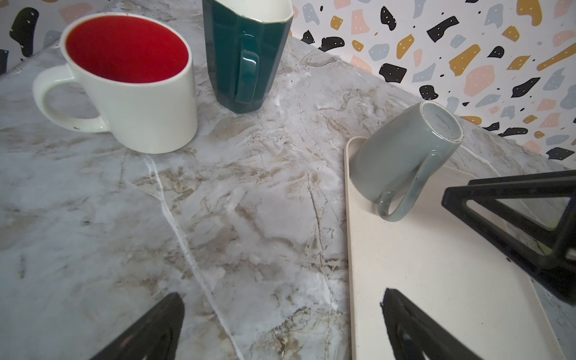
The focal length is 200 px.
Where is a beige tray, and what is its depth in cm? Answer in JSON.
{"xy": [424, 255], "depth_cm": 24.7}
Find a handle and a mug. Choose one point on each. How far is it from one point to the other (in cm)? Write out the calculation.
Handle: pixel (55, 76), depth ≈ 14.1 cm
Mug: pixel (411, 146), depth ≈ 19.7 cm
Gap in the image plane ≈ 28.5 cm
Depth gap = 19.7 - 14.1 = 5.6 cm
Distance = √(gap in the image plane² + depth gap²) = √(28.5² + 5.6²) = 29.0 cm
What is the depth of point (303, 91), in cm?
32.4
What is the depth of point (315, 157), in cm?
26.9
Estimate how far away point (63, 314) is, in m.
0.139
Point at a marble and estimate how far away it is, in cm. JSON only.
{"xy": [217, 221], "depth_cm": 19.6}
